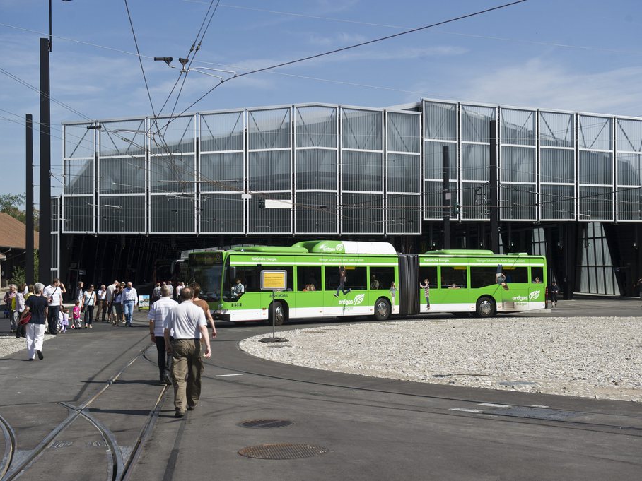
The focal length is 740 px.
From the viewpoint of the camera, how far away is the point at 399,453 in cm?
723

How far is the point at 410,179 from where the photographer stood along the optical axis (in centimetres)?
5112

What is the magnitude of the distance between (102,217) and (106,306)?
59.8ft

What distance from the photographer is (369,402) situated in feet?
34.9

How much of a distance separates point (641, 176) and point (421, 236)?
17152mm

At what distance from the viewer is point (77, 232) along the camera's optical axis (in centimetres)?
5039

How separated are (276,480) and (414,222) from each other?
45720 mm

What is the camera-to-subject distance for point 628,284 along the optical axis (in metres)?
57.6

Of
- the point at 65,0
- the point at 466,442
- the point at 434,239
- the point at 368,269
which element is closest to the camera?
the point at 466,442

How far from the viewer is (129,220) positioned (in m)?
50.1

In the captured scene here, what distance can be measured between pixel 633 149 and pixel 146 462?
5559 centimetres

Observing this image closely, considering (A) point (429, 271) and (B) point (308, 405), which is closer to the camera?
(B) point (308, 405)

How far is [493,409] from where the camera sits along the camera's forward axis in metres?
10.00

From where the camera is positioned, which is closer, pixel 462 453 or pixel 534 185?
pixel 462 453

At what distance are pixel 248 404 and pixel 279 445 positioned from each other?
112 inches

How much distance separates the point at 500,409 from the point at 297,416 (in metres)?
2.80

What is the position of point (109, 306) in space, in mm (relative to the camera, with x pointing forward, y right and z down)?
(32188, -9246, 2871)

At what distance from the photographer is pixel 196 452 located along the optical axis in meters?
7.32

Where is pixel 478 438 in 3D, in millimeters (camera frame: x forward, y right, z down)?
(7934, 1699, 2138)

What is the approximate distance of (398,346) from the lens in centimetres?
2006

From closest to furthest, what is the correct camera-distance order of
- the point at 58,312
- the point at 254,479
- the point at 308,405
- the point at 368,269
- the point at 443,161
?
1. the point at 254,479
2. the point at 308,405
3. the point at 58,312
4. the point at 368,269
5. the point at 443,161

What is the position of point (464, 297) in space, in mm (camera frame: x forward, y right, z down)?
(34175, 6660, 2631)

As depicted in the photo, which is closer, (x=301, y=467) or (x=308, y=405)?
(x=301, y=467)
